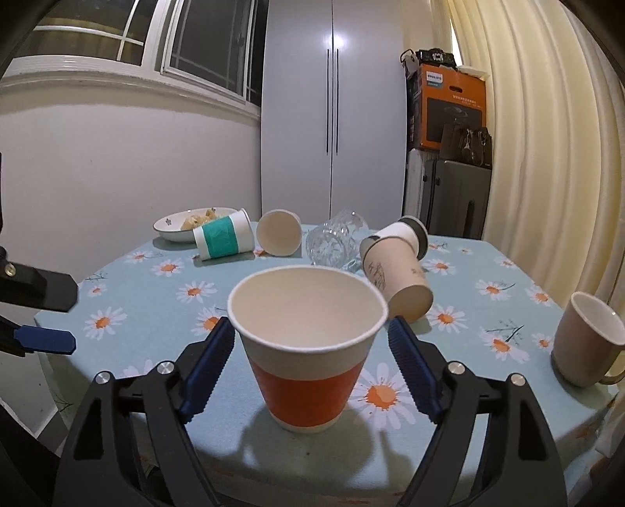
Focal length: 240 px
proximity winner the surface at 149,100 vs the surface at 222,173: The surface at 149,100
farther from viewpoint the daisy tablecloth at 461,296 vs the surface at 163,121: The surface at 163,121
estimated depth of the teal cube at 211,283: No teal cube in view
